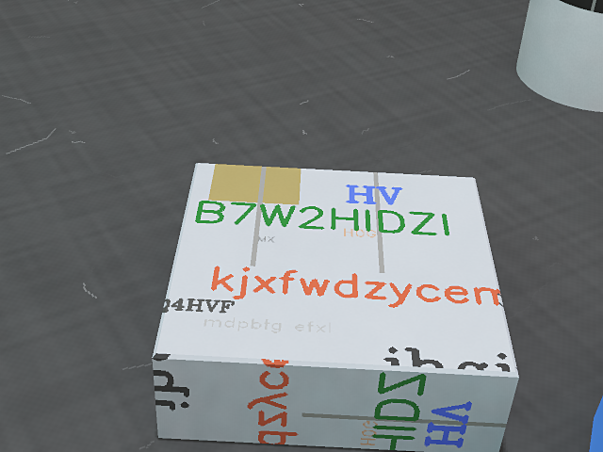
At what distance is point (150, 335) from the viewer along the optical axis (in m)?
0.247

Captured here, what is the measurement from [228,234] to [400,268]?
0.046 metres

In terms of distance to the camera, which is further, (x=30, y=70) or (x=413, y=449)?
(x=30, y=70)

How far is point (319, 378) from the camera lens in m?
0.204

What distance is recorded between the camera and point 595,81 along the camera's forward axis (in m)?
0.351

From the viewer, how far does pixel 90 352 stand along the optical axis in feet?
0.791

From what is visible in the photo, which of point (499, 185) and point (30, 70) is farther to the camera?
point (30, 70)

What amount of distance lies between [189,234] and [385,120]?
13.2 centimetres

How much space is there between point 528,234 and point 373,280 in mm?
86

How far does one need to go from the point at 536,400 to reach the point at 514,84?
0.577 feet

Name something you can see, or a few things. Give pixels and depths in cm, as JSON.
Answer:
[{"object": "box", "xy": [334, 314], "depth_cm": 21.5}]

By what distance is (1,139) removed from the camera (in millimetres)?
323

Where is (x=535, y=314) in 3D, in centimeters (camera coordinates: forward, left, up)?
(26.1, -6.7, -2.6)

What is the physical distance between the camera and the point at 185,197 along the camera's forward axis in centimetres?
30.0

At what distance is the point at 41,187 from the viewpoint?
300mm

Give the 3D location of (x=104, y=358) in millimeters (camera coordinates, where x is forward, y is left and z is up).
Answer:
(240, 52, -35)

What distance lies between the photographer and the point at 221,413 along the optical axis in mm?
212

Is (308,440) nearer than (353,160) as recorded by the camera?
Yes
